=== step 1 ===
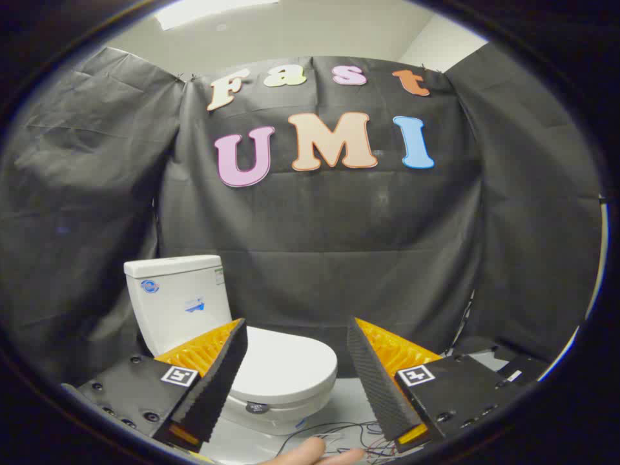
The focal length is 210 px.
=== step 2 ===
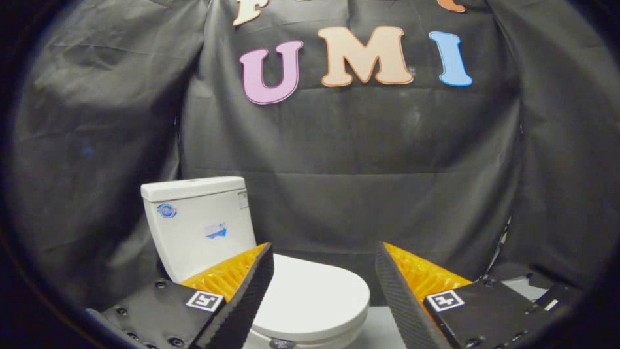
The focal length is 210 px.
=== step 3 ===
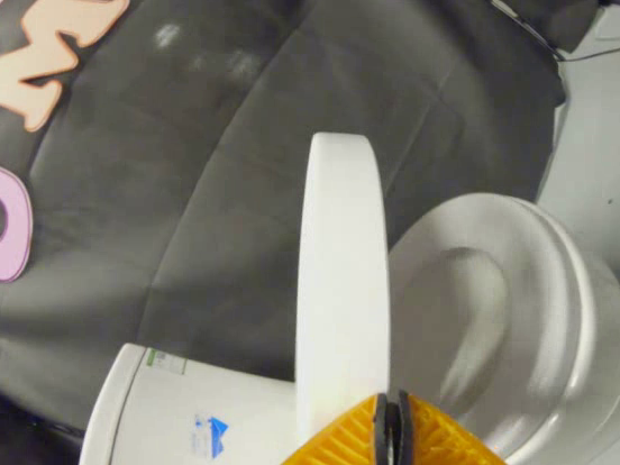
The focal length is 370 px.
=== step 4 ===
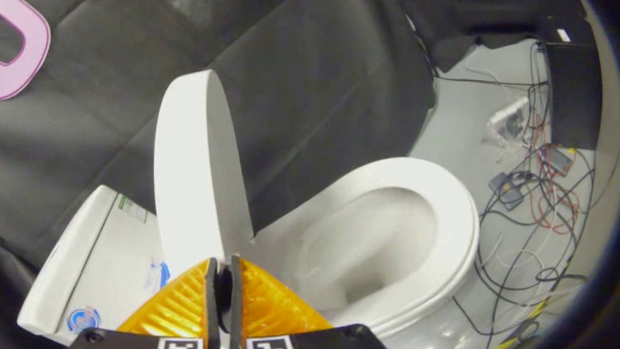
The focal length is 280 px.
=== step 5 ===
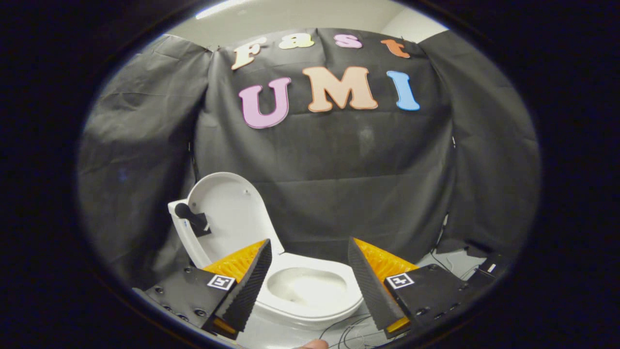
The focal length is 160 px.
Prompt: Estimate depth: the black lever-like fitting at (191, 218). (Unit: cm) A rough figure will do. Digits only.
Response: 33

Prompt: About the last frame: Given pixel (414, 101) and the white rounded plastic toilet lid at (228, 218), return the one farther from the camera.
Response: pixel (414, 101)

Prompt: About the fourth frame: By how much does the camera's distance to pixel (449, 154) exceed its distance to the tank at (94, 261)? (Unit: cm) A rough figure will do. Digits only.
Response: 55

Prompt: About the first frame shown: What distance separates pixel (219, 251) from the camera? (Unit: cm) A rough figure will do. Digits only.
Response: 86

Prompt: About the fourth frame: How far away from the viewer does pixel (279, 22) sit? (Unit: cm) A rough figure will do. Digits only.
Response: 63

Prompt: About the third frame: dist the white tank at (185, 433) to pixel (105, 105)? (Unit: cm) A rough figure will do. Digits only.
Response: 63

